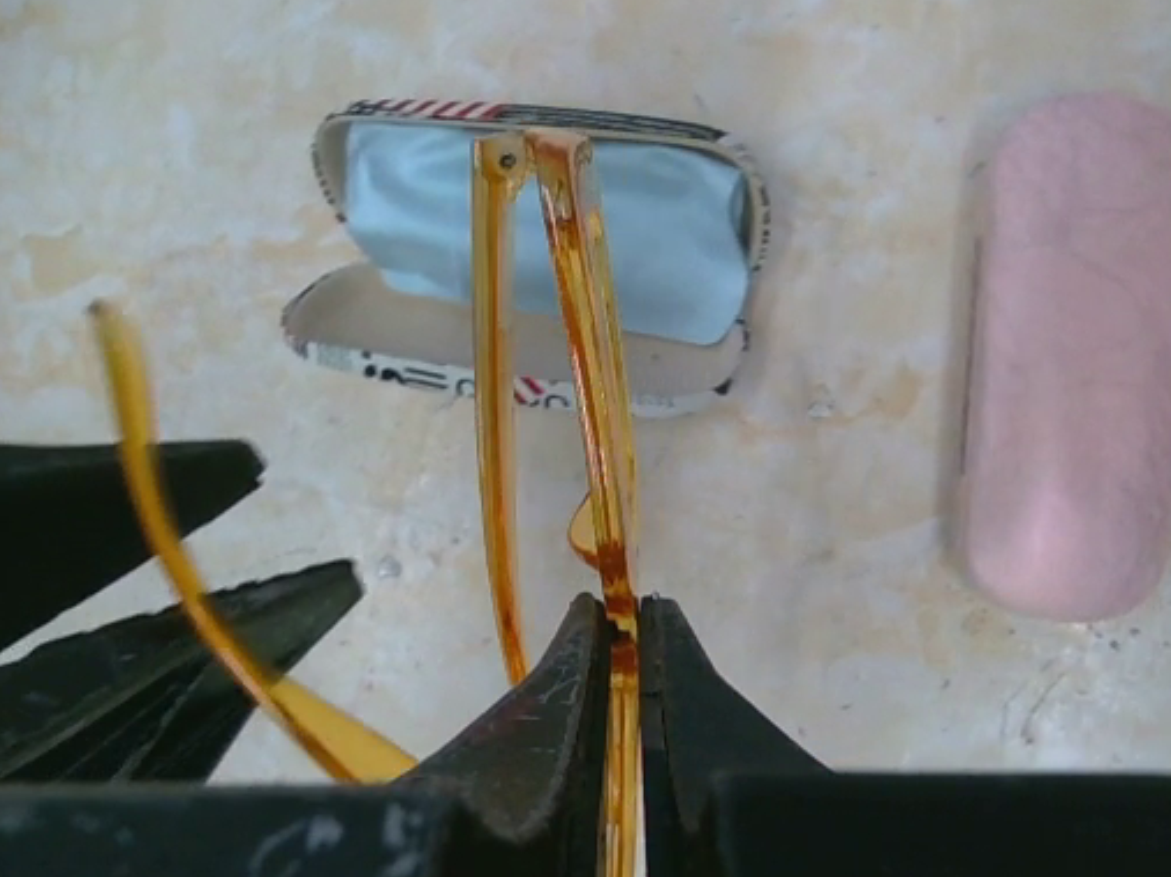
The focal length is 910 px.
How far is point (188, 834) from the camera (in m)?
0.03
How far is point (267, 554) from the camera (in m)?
0.35
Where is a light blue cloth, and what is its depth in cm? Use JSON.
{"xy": [672, 202], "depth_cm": 29.6}
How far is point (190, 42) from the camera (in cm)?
37.1
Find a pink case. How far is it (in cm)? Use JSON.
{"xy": [1088, 251], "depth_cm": 26.0}
